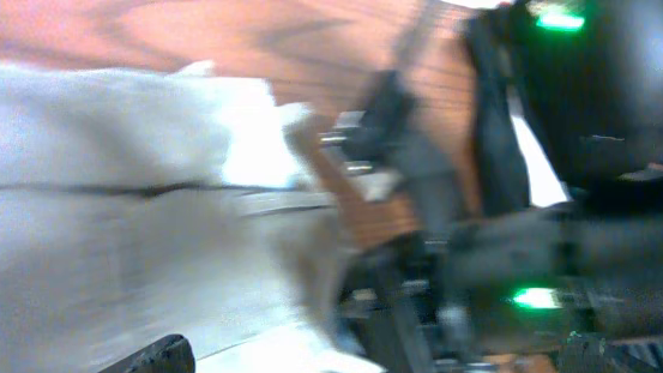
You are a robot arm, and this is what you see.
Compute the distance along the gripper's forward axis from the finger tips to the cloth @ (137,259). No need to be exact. About 10 centimetres
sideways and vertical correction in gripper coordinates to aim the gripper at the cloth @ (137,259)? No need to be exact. Left 13 centimetres / down 4 centimetres
